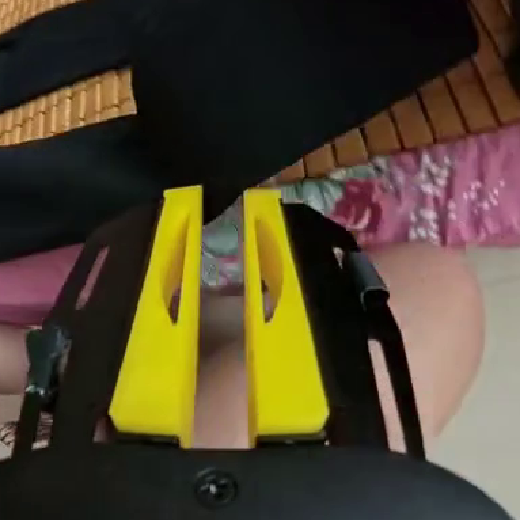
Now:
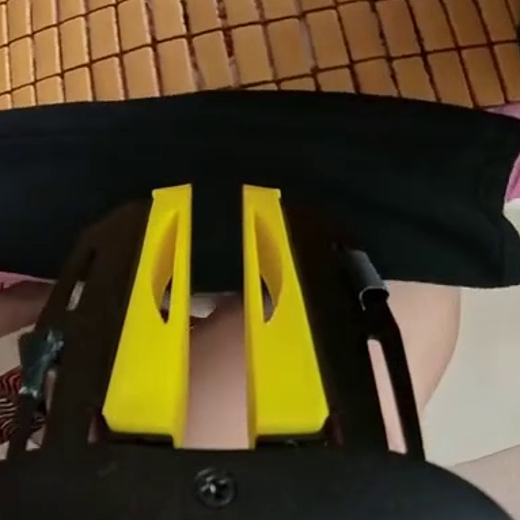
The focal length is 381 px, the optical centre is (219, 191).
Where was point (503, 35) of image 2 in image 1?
[493, 66]
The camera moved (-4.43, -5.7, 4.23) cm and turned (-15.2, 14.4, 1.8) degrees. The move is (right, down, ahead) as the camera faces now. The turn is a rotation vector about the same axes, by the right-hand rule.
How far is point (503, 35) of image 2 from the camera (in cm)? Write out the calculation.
In image 1: (493, 66)
Lens distortion: too large to triangulate
Depth by eye ~ 18.9 cm
